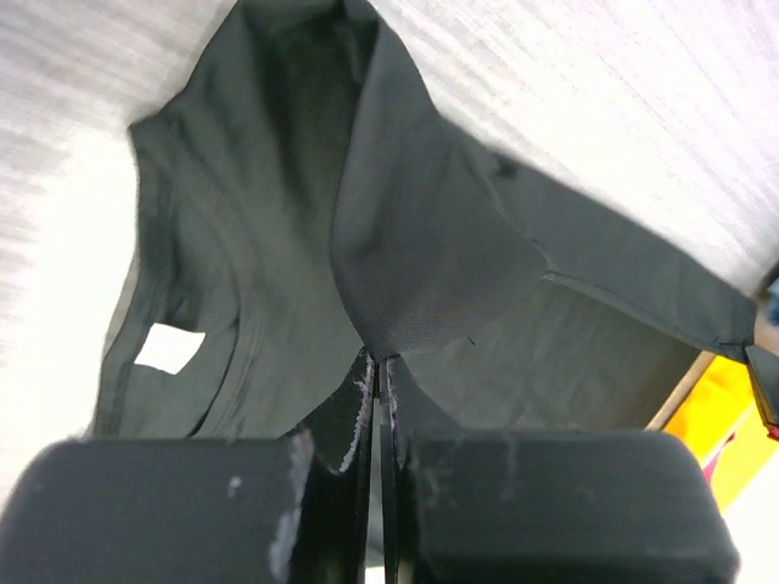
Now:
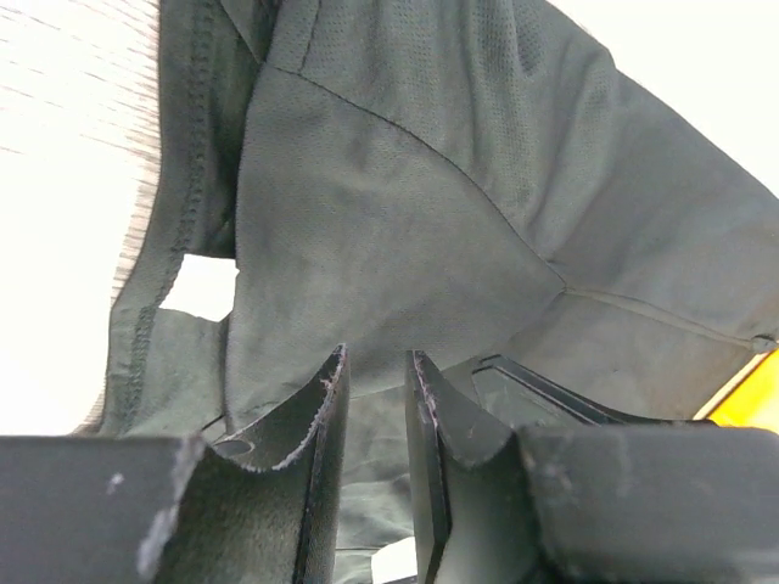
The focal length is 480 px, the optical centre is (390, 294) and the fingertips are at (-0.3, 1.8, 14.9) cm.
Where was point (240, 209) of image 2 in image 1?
[196, 298]
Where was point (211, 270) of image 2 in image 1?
[171, 335]
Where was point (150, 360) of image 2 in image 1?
[127, 400]
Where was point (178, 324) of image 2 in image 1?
[148, 373]
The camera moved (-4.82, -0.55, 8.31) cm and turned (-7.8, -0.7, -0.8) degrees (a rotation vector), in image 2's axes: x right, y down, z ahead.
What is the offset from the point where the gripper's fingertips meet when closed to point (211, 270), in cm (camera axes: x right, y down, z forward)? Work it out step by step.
In image 1: (171, 335)
Lens distortion: small
With the camera's turn undone = (171, 335) rotated by (7.8, 0.7, 0.8) degrees = (178, 266)
Disparity in x = 178 − 211 = -33 px
Pixels from centre = 178 − 390 = -212 px
Depth = (focal length × move right − pixels from centre × move ahead) ÷ disparity = (480 × (-4.82) − (-212) × 8.31) ÷ (-33) = (-2313.6 − (-1761.72)) ÷ (-33) = -551.88 ÷ (-33) = 16.7 cm
Right of the camera = (x − centre x) × depth ÷ focal length = (211 − 390) × 16.7 ÷ 480 = -6.2 cm
Down from the camera = (y − centre y) × depth ÷ focal length = (270 − 294) × 16.7 ÷ 480 = -0.8 cm
Offset = (right, down, depth) − fingertips = (-6.2, -0.8, 16.7) − (-0.3, 1.8, 14.9) = (-5.9, -2.6, 1.8) cm
Would the fingertips close on that exact spot? no
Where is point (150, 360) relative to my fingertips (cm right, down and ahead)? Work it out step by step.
In image 1: (127, 400)
Lens distortion: small
With the camera's turn undone = (127, 400) rotated by (7.8, 0.7, 0.8) degrees = (139, 329)
Disparity in y = 329 − 360 = -31 px
Pixels from centre = 329 − 294 = 35 px
Depth = (focal length × move down − pixels from centre × move ahead) ÷ disparity = (480 × (-0.55) − 35 × 8.31) ÷ (-31) = (-264 − 290.85) ÷ (-31) = -554.85 ÷ (-31) = 17.9 cm
Right of the camera ≈ -9.1 cm
Down from the camera ≈ 2.5 cm
Offset = (right, down, depth) − fingertips = (-9.1, 2.5, 17.9) − (-0.3, 1.8, 14.9) = (-8.8, 0.7, 3.0) cm
Would the fingertips close on that exact spot? no
